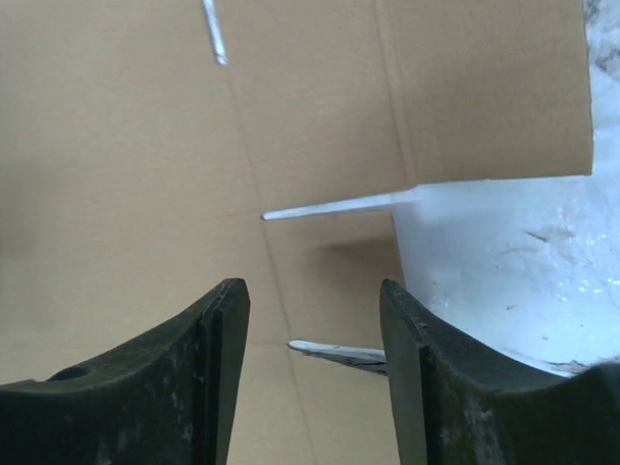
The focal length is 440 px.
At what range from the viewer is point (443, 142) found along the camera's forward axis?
0.149m

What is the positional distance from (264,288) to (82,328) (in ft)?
0.395

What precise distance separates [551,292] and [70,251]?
22.2 centimetres

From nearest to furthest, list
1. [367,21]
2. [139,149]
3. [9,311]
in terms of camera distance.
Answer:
[367,21]
[139,149]
[9,311]

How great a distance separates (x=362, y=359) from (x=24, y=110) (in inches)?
7.75

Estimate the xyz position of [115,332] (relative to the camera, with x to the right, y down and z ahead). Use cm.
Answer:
(-10.2, 5.3, 23.5)

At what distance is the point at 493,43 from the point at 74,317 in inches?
9.42

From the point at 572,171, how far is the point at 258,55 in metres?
0.116

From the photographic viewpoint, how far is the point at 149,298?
22.0cm

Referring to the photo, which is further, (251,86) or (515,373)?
(251,86)

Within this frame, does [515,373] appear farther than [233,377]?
No

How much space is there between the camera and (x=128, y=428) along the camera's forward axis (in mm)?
63

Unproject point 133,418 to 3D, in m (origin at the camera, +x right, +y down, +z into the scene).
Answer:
(-0.025, 0.027, 0.064)

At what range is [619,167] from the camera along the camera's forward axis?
13.1 centimetres

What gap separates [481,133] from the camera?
0.470 ft

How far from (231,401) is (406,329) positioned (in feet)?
0.190

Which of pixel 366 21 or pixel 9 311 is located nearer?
pixel 366 21

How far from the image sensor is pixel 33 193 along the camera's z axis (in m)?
0.230

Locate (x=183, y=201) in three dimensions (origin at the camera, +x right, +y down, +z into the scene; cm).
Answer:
(-5.5, -1.4, 19.6)

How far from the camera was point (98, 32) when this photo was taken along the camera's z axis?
188mm

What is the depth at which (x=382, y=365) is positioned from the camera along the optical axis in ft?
0.595

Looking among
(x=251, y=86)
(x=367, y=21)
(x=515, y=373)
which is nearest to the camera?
(x=515, y=373)

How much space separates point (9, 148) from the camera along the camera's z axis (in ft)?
0.744
